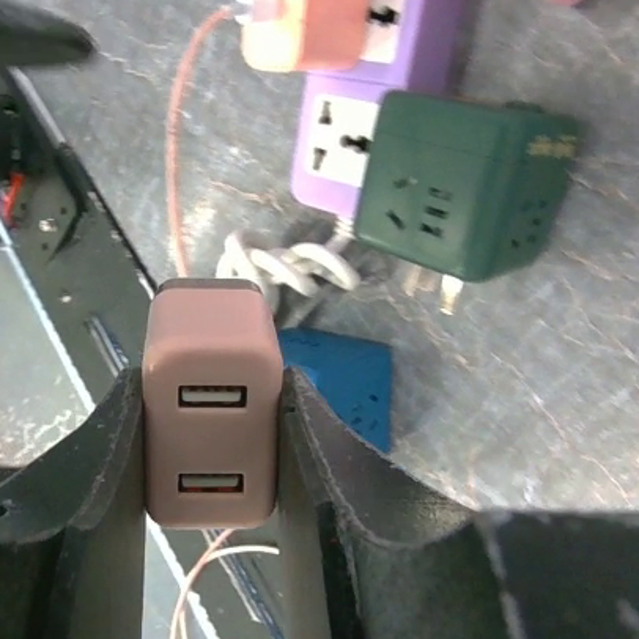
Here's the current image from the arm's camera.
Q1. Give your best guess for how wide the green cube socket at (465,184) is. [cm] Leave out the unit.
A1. 7.2

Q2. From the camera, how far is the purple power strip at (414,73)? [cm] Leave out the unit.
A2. 26.2

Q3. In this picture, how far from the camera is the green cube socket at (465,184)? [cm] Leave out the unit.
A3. 22.3

